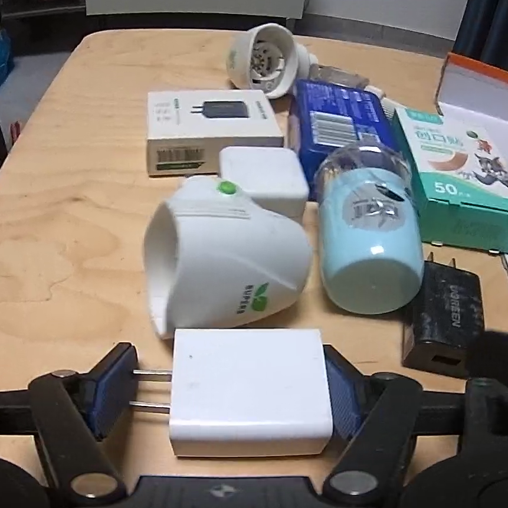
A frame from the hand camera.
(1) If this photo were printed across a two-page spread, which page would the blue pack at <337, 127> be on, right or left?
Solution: right
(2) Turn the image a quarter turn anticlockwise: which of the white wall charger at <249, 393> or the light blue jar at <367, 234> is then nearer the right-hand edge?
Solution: the white wall charger
